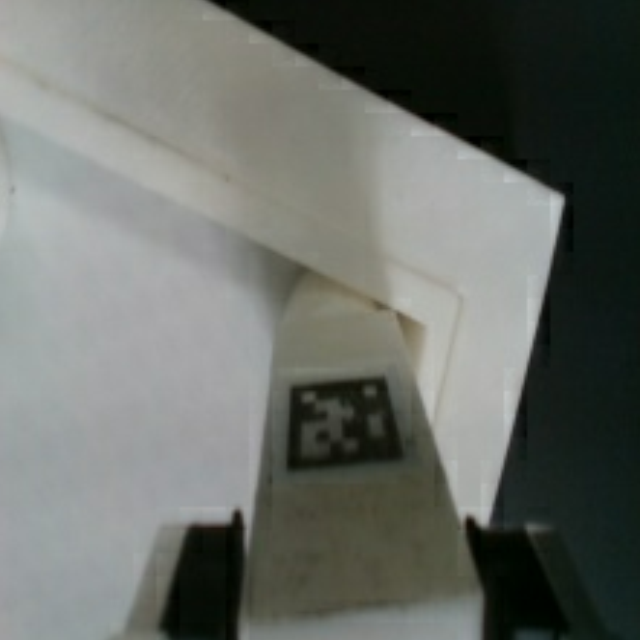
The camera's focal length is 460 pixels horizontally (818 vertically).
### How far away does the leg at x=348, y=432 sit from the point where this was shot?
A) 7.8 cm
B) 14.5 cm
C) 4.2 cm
A

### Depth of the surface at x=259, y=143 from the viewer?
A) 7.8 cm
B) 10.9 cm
B

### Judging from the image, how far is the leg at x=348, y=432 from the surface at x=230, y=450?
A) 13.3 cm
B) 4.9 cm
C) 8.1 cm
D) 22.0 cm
C

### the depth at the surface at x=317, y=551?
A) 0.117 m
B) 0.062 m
B

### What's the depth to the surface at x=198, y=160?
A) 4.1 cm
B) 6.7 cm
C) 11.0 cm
C

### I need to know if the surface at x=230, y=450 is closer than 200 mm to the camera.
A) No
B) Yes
B

